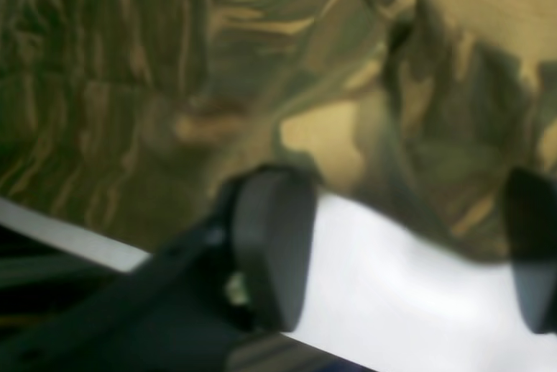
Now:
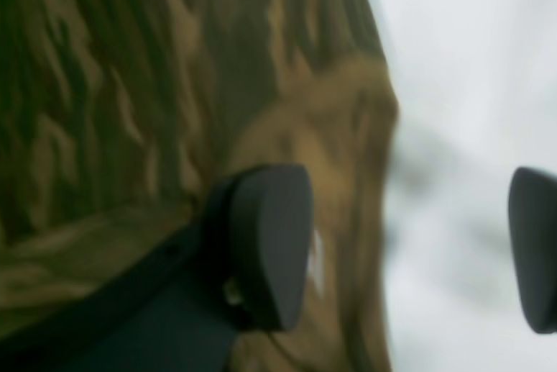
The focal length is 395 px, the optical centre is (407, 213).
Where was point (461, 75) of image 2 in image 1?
out of view
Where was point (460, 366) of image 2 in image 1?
out of view
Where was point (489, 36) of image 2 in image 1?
out of view
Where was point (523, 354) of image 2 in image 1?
out of view
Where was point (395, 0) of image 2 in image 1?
out of view
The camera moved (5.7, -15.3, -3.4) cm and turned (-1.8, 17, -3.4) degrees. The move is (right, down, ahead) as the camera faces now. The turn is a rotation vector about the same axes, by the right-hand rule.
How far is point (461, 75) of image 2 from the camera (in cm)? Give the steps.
Same point in image 1: out of view, so can't triangulate
Depth by eye ≈ 19.1 cm
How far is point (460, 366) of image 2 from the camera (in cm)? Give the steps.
Same point in image 1: out of view, so can't triangulate
Depth by eye ≈ 19.5 cm
